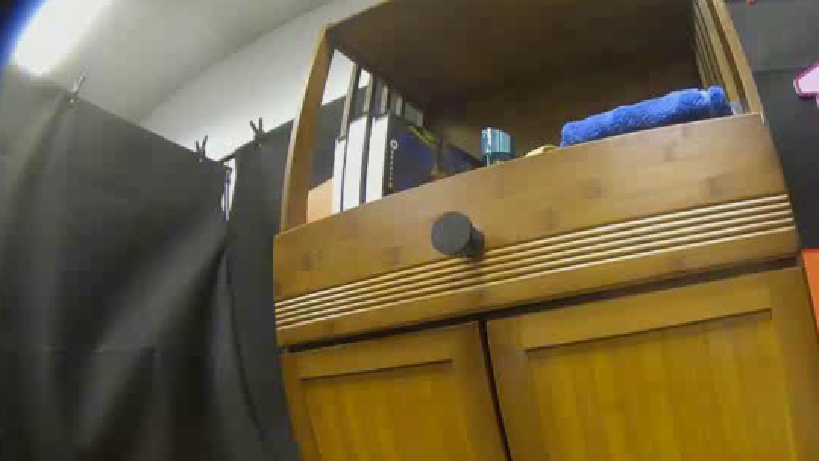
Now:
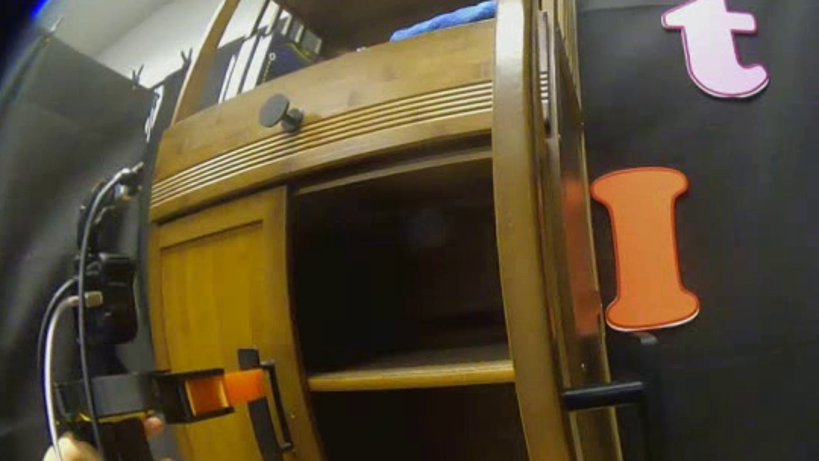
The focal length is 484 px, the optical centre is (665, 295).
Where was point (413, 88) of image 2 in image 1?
[626, 210]
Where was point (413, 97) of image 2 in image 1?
[629, 221]
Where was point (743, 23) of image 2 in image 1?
out of view
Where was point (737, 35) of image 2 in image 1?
out of view
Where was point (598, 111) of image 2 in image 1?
hidden
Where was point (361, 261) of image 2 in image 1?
hidden
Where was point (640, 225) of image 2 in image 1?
hidden
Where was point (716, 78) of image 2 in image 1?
out of view
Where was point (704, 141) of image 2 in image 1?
out of view
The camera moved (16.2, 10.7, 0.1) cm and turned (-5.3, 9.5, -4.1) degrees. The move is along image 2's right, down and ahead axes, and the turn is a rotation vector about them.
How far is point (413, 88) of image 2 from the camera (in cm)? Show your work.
Same point in image 1: (626, 210)
Lens distortion: too large to triangulate
Depth ≈ 39.8 cm
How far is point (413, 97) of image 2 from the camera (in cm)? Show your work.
Same point in image 1: (629, 221)
Lens distortion: too large to triangulate
Depth ≈ 39.8 cm
